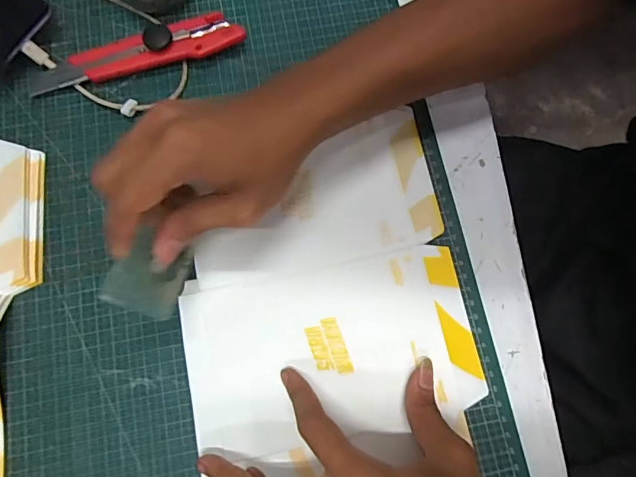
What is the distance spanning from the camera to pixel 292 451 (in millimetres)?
288

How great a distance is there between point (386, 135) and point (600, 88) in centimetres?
106.8

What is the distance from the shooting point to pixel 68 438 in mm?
299

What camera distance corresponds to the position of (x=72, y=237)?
0.337 meters

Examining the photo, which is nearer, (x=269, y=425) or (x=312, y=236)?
(x=269, y=425)

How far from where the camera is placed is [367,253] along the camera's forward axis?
0.323 metres

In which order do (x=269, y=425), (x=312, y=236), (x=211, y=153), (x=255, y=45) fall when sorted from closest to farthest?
1. (x=211, y=153)
2. (x=269, y=425)
3. (x=312, y=236)
4. (x=255, y=45)

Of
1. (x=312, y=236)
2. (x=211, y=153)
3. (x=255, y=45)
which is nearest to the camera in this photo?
(x=211, y=153)

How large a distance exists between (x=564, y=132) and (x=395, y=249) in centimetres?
102.1

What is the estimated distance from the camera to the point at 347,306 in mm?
313

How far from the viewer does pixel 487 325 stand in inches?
12.40

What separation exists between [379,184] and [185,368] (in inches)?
7.47

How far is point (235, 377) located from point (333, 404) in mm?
68

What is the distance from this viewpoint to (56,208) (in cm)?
34.1

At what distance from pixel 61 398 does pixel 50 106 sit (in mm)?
224

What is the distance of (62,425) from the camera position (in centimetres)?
30.2

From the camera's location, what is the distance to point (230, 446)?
290 millimetres

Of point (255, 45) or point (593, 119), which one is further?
point (593, 119)

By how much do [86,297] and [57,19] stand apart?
238 mm

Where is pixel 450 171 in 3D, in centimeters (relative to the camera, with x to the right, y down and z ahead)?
(10.3, -5.2, 34.9)

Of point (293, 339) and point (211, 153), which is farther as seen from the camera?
point (293, 339)

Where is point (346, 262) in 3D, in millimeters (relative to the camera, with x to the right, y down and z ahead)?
(21, 17, 322)

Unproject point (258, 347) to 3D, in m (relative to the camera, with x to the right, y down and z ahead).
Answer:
(-0.041, 0.075, 0.309)
